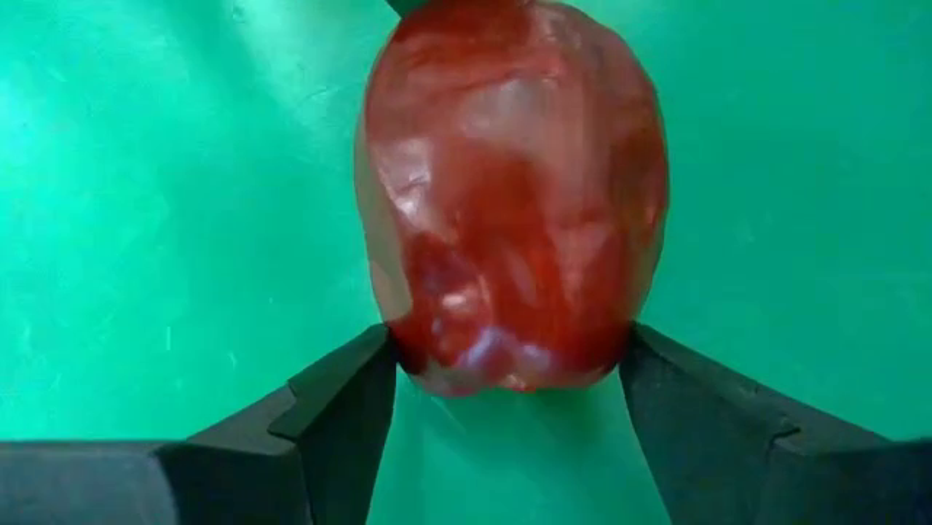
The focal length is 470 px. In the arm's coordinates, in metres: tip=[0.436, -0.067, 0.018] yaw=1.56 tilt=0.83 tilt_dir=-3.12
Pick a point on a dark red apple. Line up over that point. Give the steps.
Dark red apple: pixel (513, 152)
Where the gripper would land: (512, 349)
Offset right in the picture ≈ 0.000 m
Offset up in the picture ≈ 0.022 m
Picture right, in the arm's axes = (cos(yaw), sin(yaw)) = (cos(1.56), sin(1.56)) = (0.011, 1.000)
Picture up, in the arm's axes = (-sin(yaw), cos(yaw)) = (-1.000, 0.011)
Move = offset right * picture right + offset up * picture up = 0.000 * (0.011, 1.000) + 0.022 * (-1.000, 0.011) = (-0.022, 0.000) m
Target = tip + move = (0.436, -0.067) + (-0.022, 0.000) = (0.414, -0.067) m
Length of the move = sqrt((-0.022)^2 + 0.000^2) = 0.022 m
Lined up before moving (within 0.02 m)? 0.022 >= 0.02, so no
